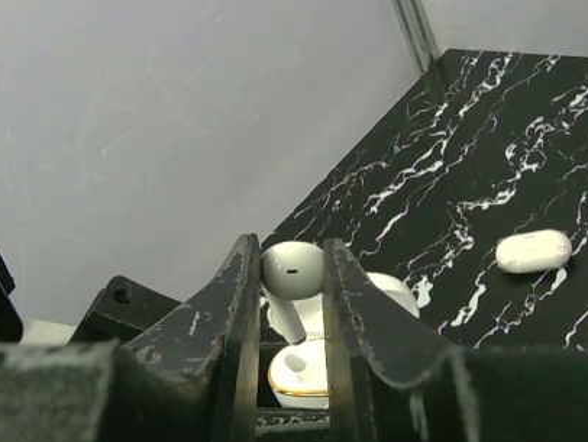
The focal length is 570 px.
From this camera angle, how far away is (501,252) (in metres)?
0.543

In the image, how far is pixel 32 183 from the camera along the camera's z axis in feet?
1.924

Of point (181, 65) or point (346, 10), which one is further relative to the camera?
point (346, 10)

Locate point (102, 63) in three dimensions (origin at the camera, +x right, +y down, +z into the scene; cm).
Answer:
(-20.5, -16.9, 59.5)

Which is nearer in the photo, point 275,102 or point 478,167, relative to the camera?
point 478,167

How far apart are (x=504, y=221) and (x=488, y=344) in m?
0.147

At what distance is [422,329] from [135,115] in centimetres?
59.7

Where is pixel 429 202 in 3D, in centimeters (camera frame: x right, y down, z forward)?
(15.8, -2.3, 66.1)

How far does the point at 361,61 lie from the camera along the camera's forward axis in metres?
0.824

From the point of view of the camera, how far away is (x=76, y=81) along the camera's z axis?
1.915ft

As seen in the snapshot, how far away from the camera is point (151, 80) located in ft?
2.082

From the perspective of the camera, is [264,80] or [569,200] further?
[264,80]

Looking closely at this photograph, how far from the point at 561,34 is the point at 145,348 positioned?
31.09 inches

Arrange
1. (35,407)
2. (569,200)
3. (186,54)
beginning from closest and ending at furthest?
(35,407), (569,200), (186,54)

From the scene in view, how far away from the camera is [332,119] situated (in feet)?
2.690

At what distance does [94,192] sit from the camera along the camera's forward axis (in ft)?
2.068

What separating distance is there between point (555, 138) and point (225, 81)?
1.306ft

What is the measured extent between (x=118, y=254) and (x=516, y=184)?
46.0 cm

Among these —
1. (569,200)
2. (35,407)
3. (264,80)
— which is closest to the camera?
(35,407)

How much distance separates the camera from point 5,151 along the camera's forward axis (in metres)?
0.562

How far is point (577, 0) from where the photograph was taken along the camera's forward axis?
67.3 centimetres

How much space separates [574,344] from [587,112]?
1.024 ft

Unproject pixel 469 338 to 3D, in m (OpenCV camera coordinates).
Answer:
(0.160, 0.106, 0.521)
